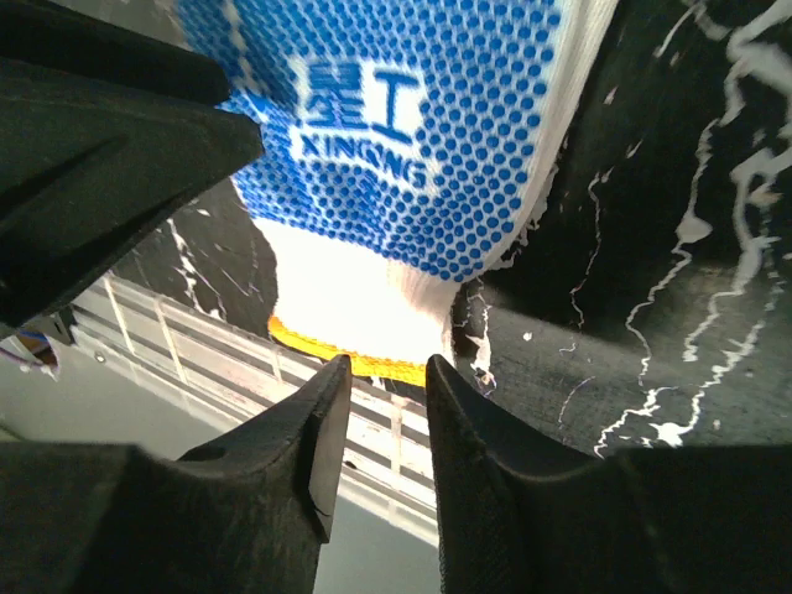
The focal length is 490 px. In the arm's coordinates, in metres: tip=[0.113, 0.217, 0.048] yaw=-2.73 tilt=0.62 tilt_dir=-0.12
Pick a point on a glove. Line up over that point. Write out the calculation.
Glove: at (413, 118)
Spot straight below the gripper: (420, 333)
Error right in the image ≈ -0.005 m
Error up in the image ≈ 0.069 m
Image right, in the arm's axes = (cos(yaw), sin(yaw)) = (cos(-2.73), sin(-2.73)) = (-0.916, -0.400)
Image up, in the arm's axes = (-sin(yaw), cos(yaw)) = (0.400, -0.916)
Move = error right × image right + error up × image up = -0.005 × (-0.916, -0.400) + 0.069 × (0.400, -0.916) = (0.032, -0.061) m
Target = tip + move = (0.113, 0.217) + (0.032, -0.061) = (0.145, 0.156) m
Length of the move = √(0.032² + (-0.061)²) = 0.069 m
Lined up already (within 0.02 m)? 0.069 ≥ 0.02, so no
